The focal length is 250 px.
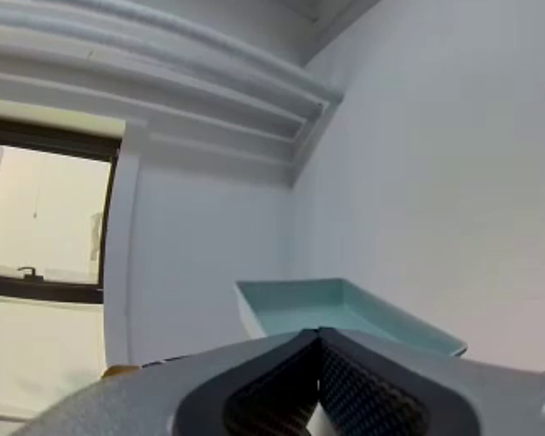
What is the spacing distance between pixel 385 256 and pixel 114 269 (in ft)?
3.978

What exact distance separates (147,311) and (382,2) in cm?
206.7

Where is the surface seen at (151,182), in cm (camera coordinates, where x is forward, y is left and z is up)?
(127.2, 62.4, 17.4)

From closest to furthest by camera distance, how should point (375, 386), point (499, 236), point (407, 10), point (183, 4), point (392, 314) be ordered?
point (375, 386) < point (392, 314) < point (499, 236) < point (407, 10) < point (183, 4)

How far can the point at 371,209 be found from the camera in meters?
1.036

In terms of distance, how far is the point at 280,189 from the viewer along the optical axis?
160.7cm

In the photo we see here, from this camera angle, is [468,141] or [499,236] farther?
[468,141]

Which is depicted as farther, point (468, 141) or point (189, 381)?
point (468, 141)

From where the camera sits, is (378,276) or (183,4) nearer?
(378,276)

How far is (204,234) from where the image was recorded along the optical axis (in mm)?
1367

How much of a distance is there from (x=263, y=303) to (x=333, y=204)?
1.036 metres

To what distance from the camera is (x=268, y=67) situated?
3.513 ft

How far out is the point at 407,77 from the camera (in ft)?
2.968

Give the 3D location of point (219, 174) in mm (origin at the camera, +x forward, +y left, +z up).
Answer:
(1445, 303, 245)

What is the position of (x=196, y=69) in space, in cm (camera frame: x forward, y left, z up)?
(110.8, 38.6, 70.0)

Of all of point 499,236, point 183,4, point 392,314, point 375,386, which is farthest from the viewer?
point 183,4

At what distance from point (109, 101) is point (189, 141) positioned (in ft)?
1.557

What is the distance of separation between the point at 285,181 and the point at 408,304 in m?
1.073

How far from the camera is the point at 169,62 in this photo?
1.053 metres

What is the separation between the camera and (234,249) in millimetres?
1431

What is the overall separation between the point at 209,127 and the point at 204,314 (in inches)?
40.86

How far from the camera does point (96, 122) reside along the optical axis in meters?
1.205

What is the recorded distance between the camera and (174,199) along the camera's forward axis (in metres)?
1.318
